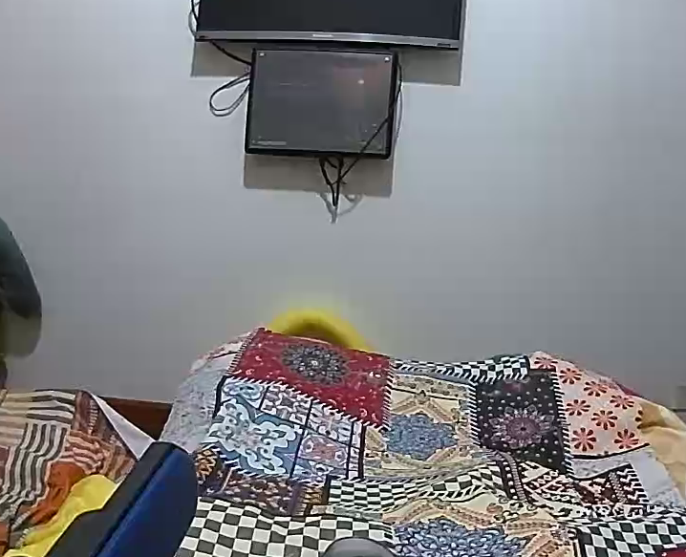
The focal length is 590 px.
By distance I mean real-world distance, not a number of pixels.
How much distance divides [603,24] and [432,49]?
0.535 meters

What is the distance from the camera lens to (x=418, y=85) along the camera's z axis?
1.561m

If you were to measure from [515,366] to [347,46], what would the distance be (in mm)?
982

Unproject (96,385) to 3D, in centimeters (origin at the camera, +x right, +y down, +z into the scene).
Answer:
(-80.9, 33.7, 176.4)

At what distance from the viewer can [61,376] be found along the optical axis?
1.763 metres

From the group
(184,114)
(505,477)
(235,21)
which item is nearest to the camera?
(505,477)

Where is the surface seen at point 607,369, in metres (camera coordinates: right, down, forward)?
(0.820, 0.288, 1.691)

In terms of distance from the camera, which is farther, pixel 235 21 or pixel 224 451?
pixel 235 21

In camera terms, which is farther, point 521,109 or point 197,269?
point 197,269

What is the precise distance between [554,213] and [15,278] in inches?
63.60

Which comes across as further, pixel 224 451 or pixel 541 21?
pixel 541 21

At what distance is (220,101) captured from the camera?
5.234 feet

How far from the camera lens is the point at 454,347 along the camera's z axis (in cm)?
169.8

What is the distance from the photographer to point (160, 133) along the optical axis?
5.301 ft

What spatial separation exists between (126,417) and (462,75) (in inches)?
48.08

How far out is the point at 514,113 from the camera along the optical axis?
61.41 inches

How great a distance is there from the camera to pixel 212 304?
1.702 meters

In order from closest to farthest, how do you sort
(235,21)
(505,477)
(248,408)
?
(505,477), (248,408), (235,21)

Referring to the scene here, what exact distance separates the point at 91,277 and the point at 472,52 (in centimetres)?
130.6

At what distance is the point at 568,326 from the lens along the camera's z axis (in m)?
1.670

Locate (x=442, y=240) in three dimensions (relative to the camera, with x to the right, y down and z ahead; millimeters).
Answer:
(280, -108, 1638)

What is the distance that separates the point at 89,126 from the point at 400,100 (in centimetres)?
93.1

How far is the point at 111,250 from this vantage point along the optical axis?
5.521ft
